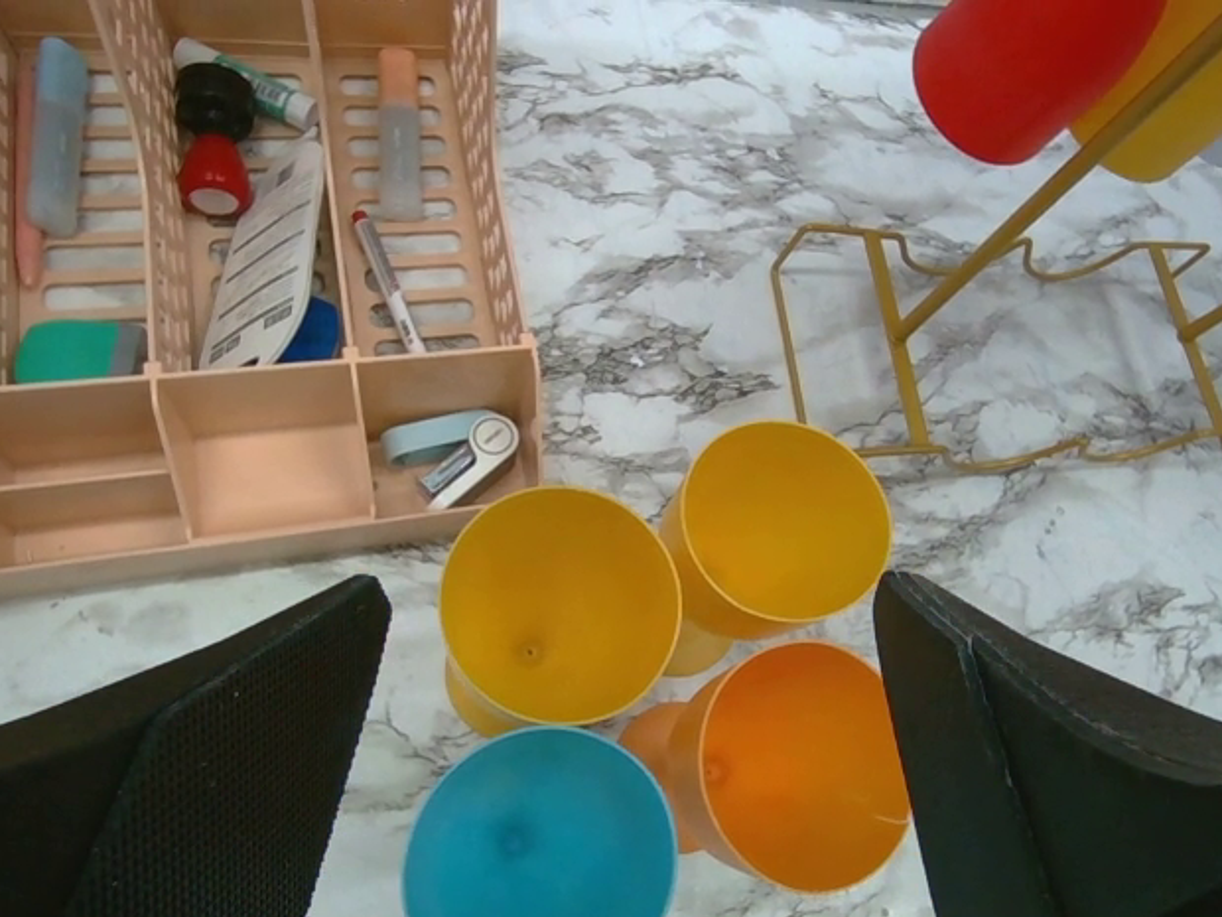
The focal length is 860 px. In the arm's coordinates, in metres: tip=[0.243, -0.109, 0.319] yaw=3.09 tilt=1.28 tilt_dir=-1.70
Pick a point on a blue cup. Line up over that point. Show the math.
Blue cup: pixel (543, 856)
Where the gripper would land: (528, 707)
Gap right in the picture ≈ 0.019 m
Gap up in the picture ≈ -0.046 m
Picture right, in the arm's axes = (cos(yaw), sin(yaw)) = (cos(3.09), sin(3.09)) = (-0.999, 0.052)
Picture up, in the arm's axes = (-sin(yaw), cos(yaw)) = (-0.052, -0.999)
Move = gap right × picture right + gap up × picture up = 0.019 × (-0.999, 0.052) + (-0.046) × (-0.052, -0.999) = (-0.017, 0.047) m
New position = tip + move = (0.243, -0.109) + (-0.017, 0.047) = (0.226, -0.062) m
Distance to move = √((-0.017)² + 0.047²) = 0.050 m
Lined up already (within 0.02 m)? 0.050 ≥ 0.02, so no
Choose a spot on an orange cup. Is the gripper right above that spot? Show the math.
Orange cup: pixel (769, 758)
Where the gripper would land: (528, 707)
Gap right in the picture ≈ 0.115 m
Gap up in the picture ≈ -0.006 m
Picture right, in the arm's axes = (cos(yaw), sin(yaw)) = (cos(3.09), sin(3.09)) = (-0.999, 0.052)
Picture up, in the arm's axes = (-sin(yaw), cos(yaw)) = (-0.052, -0.999)
Move = gap right × picture right + gap up × picture up = 0.115 × (-0.999, 0.052) + (-0.006) × (-0.052, -0.999) = (-0.115, 0.012) m
New position = tip + move = (0.243, -0.109) + (-0.115, 0.012) = (0.128, -0.097) m
Distance to move = √((-0.115)² + 0.012²) = 0.116 m
Lined up (within 0.02 m)? 0.116 ≥ 0.02, so no
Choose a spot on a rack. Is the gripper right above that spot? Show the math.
Rack: pixel (172, 472)
Where the gripper would land: (528, 707)
Gap right in the picture ≈ -0.150 m
Gap up in the picture ≈ 0.107 m
Picture right, in the arm's axes = (cos(yaw), sin(yaw)) = (cos(3.09), sin(3.09)) = (-0.999, 0.052)
Picture up, in the arm's axes = (-sin(yaw), cos(yaw)) = (-0.052, -0.999)
Move = gap right × picture right + gap up × picture up = -0.150 × (-0.999, 0.052) + 0.107 × (-0.052, -0.999) = (0.144, -0.115) m
New position = tip + move = (0.243, -0.109) + (0.144, -0.115) = (0.387, -0.224) m
Distance to move = √(0.144² + (-0.115)²) = 0.184 m
Lined up (within 0.02 m)? 0.184 ≥ 0.02, so no
